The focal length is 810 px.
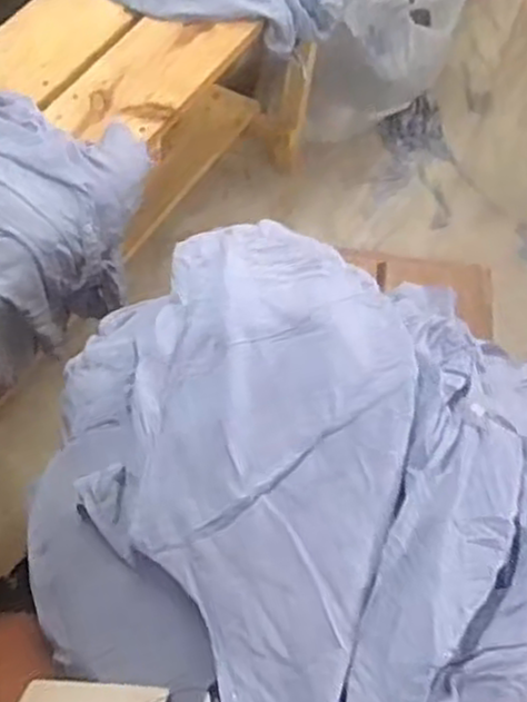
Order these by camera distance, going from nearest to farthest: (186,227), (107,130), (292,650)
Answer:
(292,650)
(107,130)
(186,227)

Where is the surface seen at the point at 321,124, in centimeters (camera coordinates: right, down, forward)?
(10.5, -44.3, 160.3)

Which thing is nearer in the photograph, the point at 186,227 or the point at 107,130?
the point at 107,130

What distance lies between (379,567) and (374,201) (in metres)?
1.15

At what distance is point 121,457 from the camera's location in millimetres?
586

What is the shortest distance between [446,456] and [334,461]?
72 millimetres

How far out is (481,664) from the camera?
1.629 ft

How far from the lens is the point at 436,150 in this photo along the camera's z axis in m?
1.67

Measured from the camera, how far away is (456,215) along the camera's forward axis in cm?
158.3

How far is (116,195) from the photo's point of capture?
0.93m

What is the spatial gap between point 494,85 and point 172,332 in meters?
1.41

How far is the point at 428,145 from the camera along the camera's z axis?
167.1 cm

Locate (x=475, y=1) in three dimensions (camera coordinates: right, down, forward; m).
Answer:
(0.479, -0.815, 1.972)

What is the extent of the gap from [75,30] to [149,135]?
222 mm

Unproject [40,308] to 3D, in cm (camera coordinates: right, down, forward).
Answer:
(-25.5, -4.9, 89.2)

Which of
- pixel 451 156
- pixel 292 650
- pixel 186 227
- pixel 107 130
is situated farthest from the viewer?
pixel 451 156

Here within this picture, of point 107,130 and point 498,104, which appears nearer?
point 107,130

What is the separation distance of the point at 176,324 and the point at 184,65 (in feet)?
1.88

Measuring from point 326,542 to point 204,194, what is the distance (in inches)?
42.32

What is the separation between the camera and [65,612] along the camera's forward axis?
0.60 meters

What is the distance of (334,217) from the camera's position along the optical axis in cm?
155.7

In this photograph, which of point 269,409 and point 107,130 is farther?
point 107,130

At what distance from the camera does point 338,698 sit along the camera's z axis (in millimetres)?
464
